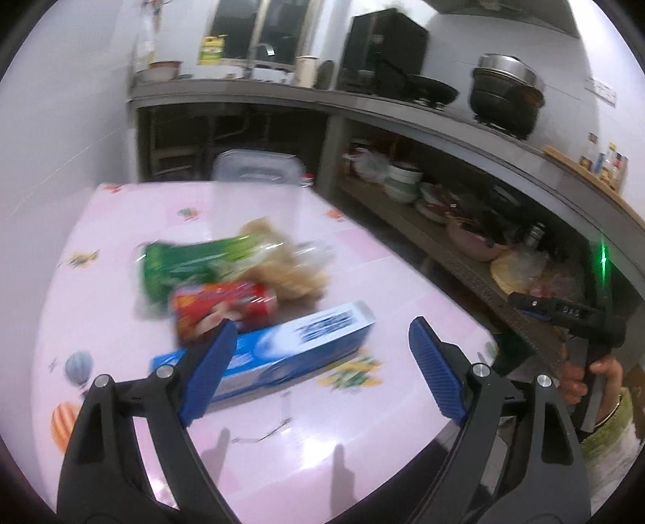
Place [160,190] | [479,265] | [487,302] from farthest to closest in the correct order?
[479,265] → [487,302] → [160,190]

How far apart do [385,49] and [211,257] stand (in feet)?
4.949

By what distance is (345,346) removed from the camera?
22.7 cm

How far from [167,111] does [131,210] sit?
1.201 m

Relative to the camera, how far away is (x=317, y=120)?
1493mm

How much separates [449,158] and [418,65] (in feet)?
2.143

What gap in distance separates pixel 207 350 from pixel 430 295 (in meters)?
0.349

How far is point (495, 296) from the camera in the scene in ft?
2.020

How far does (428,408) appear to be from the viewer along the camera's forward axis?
0.659 feet

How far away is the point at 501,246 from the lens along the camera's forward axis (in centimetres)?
66.7

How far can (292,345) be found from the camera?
19.3 centimetres

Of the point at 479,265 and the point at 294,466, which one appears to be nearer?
the point at 294,466

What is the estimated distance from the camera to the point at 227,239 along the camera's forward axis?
24.9 cm

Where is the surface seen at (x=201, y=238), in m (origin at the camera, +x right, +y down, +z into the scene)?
(-0.197, -0.030, 0.362)

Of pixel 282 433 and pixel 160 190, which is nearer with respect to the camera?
pixel 282 433

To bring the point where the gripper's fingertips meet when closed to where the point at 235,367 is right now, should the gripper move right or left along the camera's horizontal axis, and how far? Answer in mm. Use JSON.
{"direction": "left", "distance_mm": 67}

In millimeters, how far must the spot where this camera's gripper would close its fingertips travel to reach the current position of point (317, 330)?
86

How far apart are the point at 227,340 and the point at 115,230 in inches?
15.85

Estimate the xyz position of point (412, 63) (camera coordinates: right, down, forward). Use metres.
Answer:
(0.521, -1.156, 1.073)

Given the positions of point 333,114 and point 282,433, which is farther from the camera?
point 333,114

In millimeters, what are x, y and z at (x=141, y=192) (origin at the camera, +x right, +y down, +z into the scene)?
(-428, -151, 447)

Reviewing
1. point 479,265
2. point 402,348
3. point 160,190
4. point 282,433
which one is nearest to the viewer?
point 282,433

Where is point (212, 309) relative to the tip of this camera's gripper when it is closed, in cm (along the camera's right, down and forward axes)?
(-9.2, 0.9, 5.6)

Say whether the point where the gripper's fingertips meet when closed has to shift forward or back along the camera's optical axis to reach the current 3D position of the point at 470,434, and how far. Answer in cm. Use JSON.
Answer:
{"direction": "back", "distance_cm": 8.7}

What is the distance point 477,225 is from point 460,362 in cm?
76.7

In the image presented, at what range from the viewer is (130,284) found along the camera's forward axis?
24.6 cm

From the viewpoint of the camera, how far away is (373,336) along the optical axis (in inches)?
10.77
